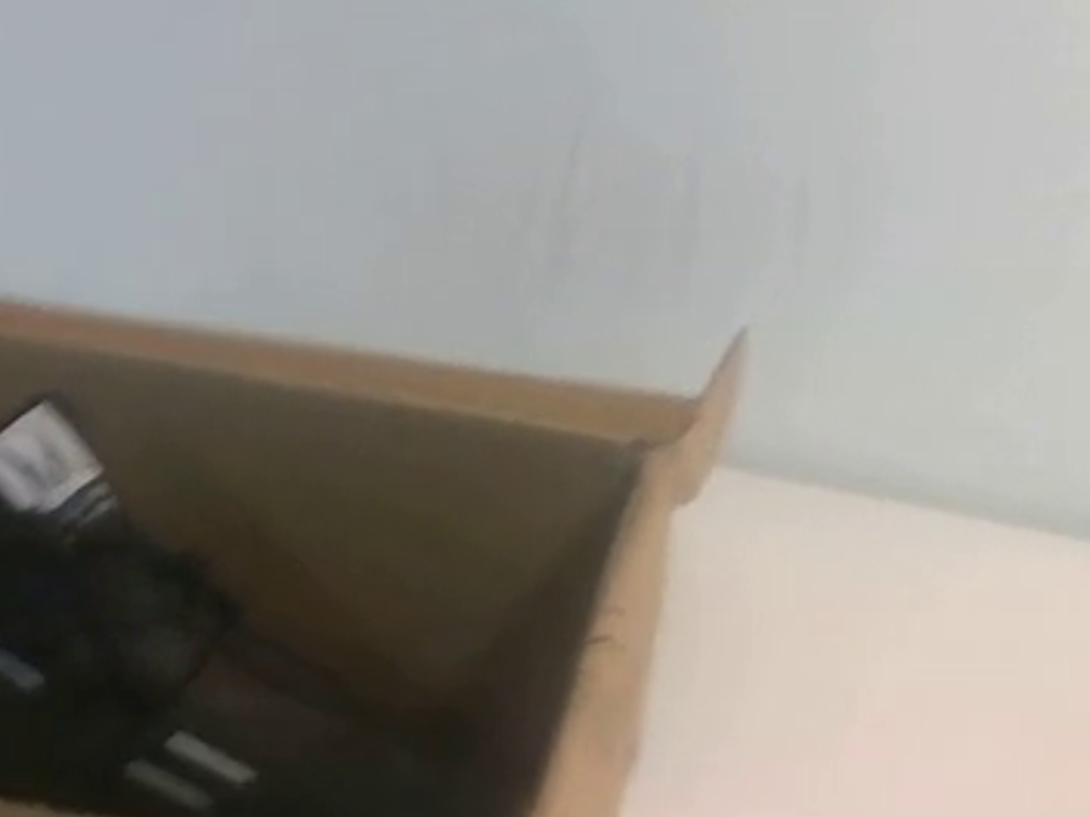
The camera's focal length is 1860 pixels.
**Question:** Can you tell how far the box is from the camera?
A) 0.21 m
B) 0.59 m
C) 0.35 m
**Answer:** B

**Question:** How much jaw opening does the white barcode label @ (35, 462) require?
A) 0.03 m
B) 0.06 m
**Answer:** A

